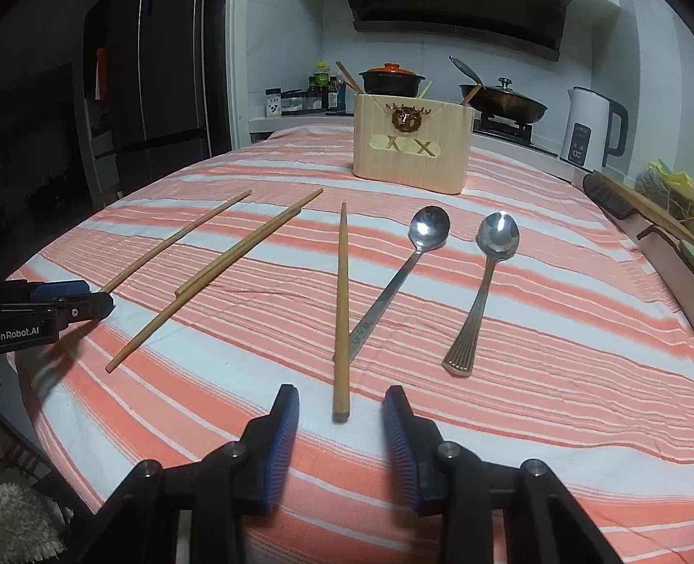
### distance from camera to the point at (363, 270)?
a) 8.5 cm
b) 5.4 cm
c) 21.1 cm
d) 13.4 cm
c

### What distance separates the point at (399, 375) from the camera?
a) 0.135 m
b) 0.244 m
a

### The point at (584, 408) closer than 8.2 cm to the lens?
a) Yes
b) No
b

